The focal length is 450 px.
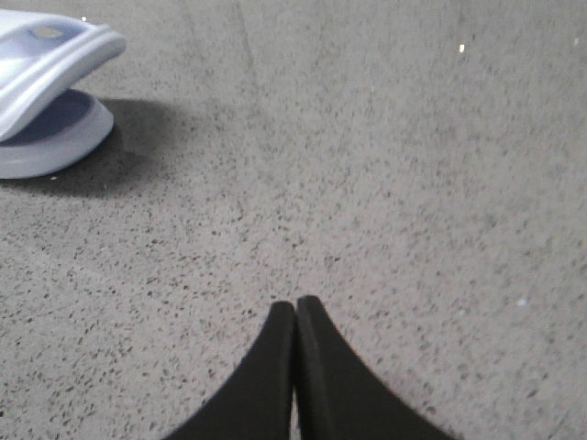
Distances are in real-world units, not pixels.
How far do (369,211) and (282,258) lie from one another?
0.051 meters

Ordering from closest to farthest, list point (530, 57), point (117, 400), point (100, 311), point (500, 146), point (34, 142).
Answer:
point (117, 400)
point (100, 311)
point (500, 146)
point (34, 142)
point (530, 57)

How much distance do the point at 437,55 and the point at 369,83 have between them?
0.057 m

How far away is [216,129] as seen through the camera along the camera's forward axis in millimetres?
304

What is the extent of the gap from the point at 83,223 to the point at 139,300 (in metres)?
0.074

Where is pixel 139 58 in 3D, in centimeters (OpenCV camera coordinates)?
(-13.9, -13.5, 39.9)

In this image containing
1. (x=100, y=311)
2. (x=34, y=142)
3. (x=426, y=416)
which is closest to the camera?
(x=426, y=416)

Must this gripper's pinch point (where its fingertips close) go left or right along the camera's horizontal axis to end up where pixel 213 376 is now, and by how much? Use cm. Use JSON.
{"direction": "left", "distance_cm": 3.4}

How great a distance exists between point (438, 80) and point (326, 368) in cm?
26.8

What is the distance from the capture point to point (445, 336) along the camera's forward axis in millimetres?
177

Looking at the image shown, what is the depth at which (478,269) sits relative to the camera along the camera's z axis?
19.6 centimetres

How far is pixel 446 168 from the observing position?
24.4 centimetres

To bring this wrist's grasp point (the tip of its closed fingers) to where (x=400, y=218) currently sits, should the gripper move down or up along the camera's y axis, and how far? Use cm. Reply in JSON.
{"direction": "up", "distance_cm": 2.8}

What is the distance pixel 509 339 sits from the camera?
173 mm

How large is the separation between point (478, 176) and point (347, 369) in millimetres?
184

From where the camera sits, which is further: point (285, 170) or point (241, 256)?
point (285, 170)

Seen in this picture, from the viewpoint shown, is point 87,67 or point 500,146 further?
point 500,146

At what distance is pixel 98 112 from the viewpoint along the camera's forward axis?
0.985ft

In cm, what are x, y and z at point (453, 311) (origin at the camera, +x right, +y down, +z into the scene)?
(6.4, 4.1, 18.4)

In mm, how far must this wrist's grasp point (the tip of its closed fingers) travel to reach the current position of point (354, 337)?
72

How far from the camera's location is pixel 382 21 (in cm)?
37.5

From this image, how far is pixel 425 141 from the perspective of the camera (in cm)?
26.2

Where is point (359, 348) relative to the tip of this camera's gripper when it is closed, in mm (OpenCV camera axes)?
(24, 23, 62)

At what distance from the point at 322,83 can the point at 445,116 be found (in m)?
0.093

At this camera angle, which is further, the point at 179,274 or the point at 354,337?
the point at 179,274

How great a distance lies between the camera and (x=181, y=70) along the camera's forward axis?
1.219 feet

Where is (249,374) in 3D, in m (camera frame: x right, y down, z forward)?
(-0.008, 0.029, 0.079)
